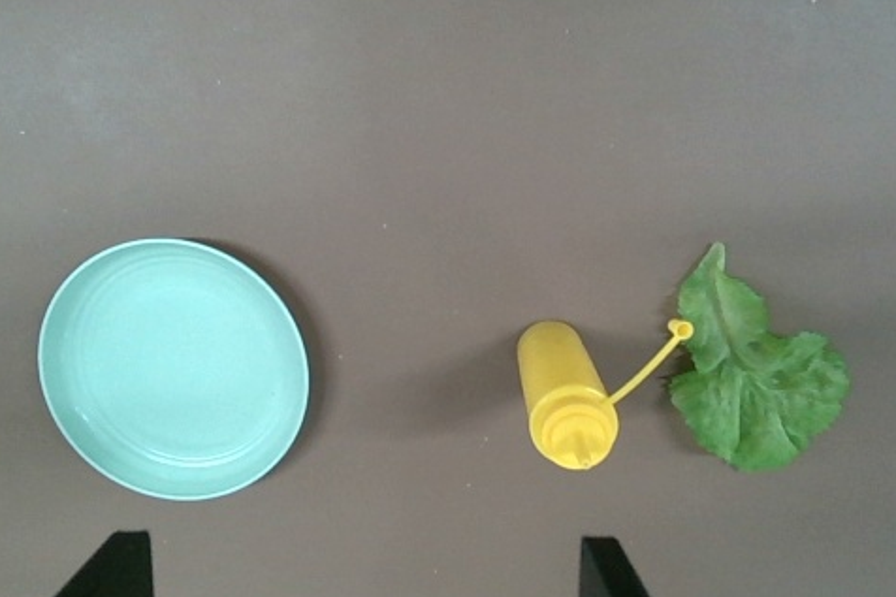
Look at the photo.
Horizontally speaking, is the yellow squeeze bottle at (569, 402) between the leaf at (761, 392) and the left edge of the image? Answer in JSON. -> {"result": "yes"}
To pass between the leaf at (761, 392) and the yellow squeeze bottle at (569, 402) without going around either, which side of the leaf at (761, 392) should the fingers skim past, left or right? Answer in JSON. -> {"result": "left"}
Suppose the planner mirrors the frame horizontally. Which side, right or left, holds the mint-green plate at (172, 351)? Answer in JSON. -> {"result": "right"}
